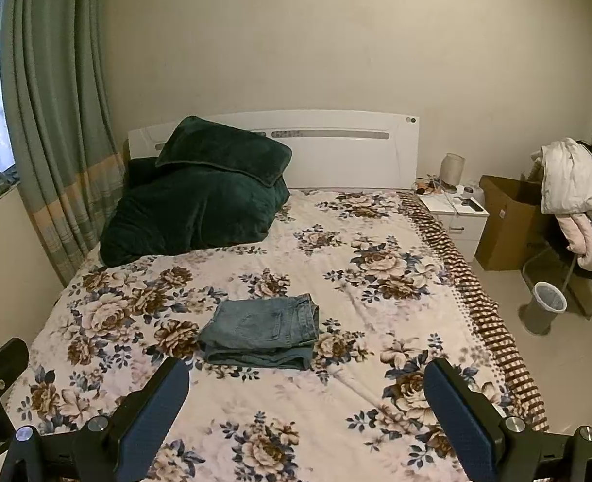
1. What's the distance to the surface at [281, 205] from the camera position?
Around 1.64 m.
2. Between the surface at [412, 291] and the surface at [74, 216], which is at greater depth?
The surface at [74, 216] lies farther out.
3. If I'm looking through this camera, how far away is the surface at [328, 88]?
I'd estimate 1.65 m.
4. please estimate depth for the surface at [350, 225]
It's about 1.46 m away.
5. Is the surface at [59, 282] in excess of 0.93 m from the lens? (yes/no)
yes
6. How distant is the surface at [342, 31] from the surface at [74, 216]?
I'd say 1.85 m.
